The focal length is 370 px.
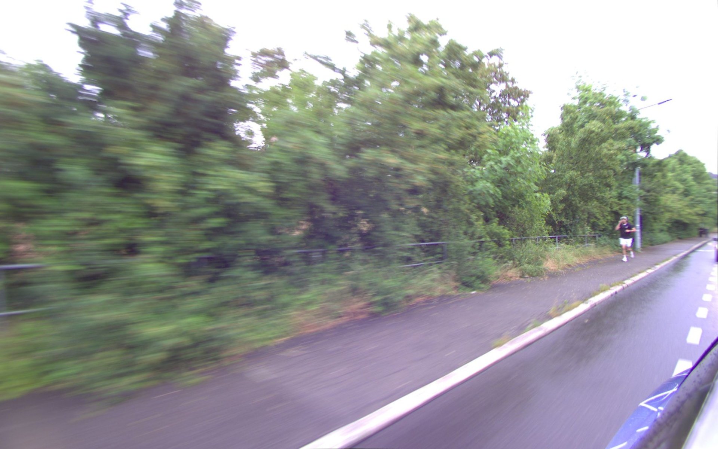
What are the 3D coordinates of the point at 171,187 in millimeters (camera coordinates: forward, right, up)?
(3964, -1953, 337)

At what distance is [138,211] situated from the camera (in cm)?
435

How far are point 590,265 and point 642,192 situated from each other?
11.4m

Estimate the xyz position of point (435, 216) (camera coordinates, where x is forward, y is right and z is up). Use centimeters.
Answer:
(856, 188, 7)

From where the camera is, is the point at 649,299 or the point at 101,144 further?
the point at 649,299

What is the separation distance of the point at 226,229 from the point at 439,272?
475 centimetres

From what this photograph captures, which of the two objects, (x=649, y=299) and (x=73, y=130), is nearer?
(x=73, y=130)

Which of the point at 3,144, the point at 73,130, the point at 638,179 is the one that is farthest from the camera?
the point at 638,179

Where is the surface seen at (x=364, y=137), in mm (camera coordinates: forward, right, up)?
(6457, 176, 1382)

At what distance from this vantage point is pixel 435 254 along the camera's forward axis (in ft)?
29.7

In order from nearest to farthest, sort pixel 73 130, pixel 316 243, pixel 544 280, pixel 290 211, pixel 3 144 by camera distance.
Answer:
pixel 3 144 → pixel 73 130 → pixel 290 211 → pixel 316 243 → pixel 544 280

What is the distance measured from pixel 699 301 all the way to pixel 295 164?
8.27m

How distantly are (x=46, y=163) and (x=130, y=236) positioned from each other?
1.19 metres

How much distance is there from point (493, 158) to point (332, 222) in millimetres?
7440

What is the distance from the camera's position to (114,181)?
456 cm

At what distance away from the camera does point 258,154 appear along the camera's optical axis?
6331mm

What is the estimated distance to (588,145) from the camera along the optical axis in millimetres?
14564

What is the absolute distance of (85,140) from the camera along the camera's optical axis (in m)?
4.34

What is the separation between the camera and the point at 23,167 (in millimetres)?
3945

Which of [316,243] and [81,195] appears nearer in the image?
[81,195]

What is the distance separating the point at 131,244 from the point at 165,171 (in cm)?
121

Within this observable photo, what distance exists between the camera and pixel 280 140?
503cm

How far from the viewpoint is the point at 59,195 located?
4.17 metres
